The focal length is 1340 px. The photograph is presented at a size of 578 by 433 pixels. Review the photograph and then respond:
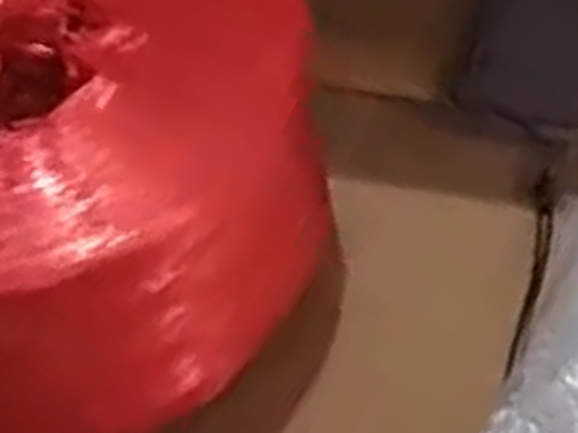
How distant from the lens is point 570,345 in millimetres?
610

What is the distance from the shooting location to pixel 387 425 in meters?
0.72

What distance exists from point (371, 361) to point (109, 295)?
21.3cm

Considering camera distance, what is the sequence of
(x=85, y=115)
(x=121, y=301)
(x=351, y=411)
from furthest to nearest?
(x=351, y=411) > (x=85, y=115) > (x=121, y=301)

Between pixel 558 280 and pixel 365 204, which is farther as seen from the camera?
pixel 365 204

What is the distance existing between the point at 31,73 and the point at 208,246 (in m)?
0.15

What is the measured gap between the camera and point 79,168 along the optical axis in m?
0.58

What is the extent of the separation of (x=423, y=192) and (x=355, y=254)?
50 millimetres

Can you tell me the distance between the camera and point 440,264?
0.72 metres

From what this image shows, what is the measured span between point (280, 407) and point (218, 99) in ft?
0.49

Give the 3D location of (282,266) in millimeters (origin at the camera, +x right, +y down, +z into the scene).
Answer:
(-3, 24, 644)

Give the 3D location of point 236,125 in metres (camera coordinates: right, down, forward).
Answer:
(-0.023, -0.039, 0.584)

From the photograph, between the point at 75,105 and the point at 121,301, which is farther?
the point at 75,105

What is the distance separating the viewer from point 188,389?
2.020 ft

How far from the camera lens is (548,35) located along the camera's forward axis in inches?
28.71

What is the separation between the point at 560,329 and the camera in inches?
24.25

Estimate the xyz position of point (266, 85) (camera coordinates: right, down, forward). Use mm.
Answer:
(-10, -58, 597)

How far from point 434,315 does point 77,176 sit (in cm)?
23.0

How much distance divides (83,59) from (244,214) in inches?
4.20

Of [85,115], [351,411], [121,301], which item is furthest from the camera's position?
[351,411]

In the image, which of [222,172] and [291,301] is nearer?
[222,172]

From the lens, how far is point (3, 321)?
538mm

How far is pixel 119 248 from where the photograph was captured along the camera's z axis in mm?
541
